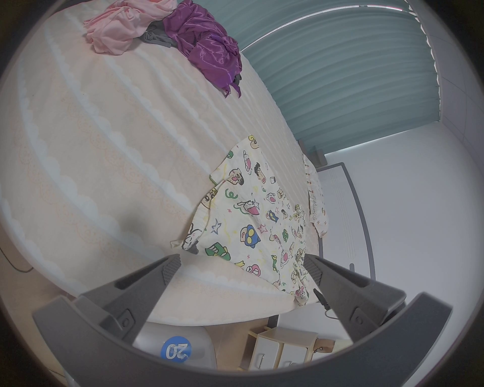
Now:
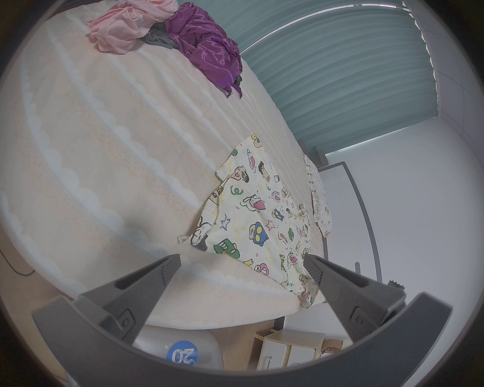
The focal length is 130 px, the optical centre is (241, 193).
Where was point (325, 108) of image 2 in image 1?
[326, 108]
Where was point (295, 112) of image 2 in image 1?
[295, 111]
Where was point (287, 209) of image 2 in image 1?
[283, 210]
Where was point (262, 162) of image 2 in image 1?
[258, 164]
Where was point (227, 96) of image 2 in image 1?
[225, 96]
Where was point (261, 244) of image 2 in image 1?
[253, 246]
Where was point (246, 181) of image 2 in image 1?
[240, 183]
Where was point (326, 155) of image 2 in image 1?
[325, 155]
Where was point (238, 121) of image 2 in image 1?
[236, 122]
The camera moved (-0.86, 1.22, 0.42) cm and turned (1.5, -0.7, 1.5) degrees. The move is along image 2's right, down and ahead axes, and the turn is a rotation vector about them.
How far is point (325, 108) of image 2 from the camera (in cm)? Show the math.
Same point in image 1: (326, 108)
Lens distortion: too large to triangulate
Depth: about 119.0 cm
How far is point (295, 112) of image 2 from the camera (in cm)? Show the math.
Same point in image 1: (295, 111)
Lens distortion: too large to triangulate
Depth: about 132.7 cm
